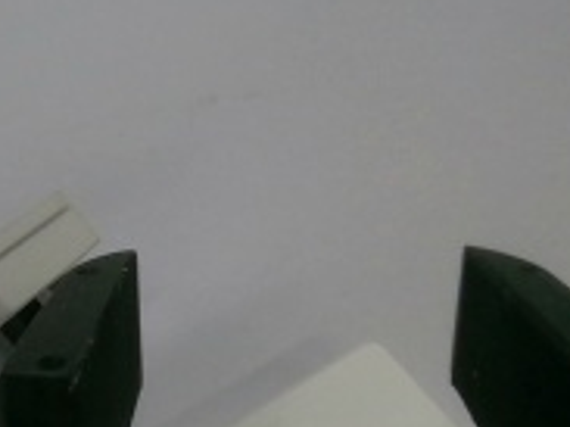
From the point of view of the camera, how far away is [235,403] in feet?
0.547

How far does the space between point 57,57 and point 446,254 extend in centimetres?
15.4

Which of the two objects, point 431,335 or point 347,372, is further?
point 431,335

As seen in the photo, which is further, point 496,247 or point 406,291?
point 496,247

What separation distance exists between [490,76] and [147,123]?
0.515 feet

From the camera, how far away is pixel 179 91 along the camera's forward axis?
0.247m

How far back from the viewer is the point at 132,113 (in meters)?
0.233

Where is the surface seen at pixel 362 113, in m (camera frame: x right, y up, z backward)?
(0.029, 0.038, -0.264)

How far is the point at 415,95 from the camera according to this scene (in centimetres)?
28.2

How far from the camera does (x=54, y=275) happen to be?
0.145m

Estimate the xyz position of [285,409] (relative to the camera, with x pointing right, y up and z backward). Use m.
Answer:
(0.000, -0.042, -0.144)

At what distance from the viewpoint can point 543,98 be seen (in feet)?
0.996

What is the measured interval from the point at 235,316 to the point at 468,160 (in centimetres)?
12.1

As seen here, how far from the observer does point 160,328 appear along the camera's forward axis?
17.7cm

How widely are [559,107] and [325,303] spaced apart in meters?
0.164

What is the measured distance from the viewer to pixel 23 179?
0.201m

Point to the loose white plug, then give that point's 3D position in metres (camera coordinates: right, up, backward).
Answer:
(23, 254), at (-0.057, -0.009, -0.143)

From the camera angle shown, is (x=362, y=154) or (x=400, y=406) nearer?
(x=400, y=406)
